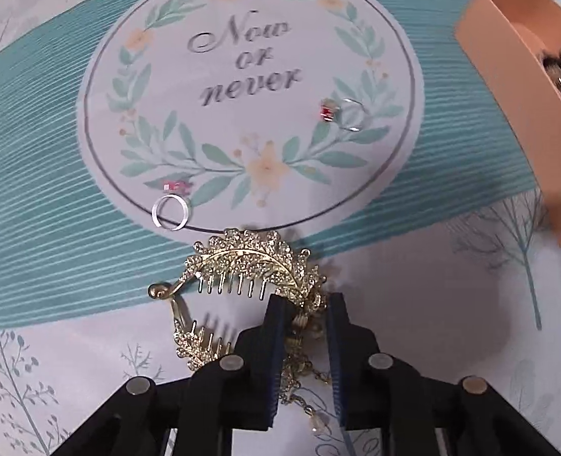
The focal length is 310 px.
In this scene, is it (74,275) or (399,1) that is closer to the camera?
(74,275)

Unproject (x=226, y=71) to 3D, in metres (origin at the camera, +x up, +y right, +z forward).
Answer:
(0.083, -0.030, 0.149)

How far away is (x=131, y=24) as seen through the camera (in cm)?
15.4

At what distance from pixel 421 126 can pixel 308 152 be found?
6.5 centimetres

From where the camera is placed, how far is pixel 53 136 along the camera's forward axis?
0.141 m

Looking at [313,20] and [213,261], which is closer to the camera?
[213,261]

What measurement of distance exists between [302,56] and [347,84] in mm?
30

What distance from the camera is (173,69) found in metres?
0.149

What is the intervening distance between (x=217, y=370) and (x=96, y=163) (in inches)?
4.85

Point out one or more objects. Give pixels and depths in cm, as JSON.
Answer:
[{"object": "gold rhinestone hair comb", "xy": [240, 268], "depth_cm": 13.0}, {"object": "pink stone", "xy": [176, 186], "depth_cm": 13.9}, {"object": "red stone", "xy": [326, 111], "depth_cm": 14.6}, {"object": "pink box", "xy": [517, 112], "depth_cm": 13.9}]

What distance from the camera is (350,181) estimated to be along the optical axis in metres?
0.141

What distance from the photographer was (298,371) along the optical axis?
4.85 inches

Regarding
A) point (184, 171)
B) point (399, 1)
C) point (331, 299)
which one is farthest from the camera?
point (399, 1)

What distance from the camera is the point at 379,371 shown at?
0.238 feet

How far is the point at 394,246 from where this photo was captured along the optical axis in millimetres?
137

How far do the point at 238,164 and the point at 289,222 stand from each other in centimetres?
3.6

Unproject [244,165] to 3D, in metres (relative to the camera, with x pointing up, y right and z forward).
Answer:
(0.029, -0.017, 0.141)

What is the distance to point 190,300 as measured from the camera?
0.429 feet
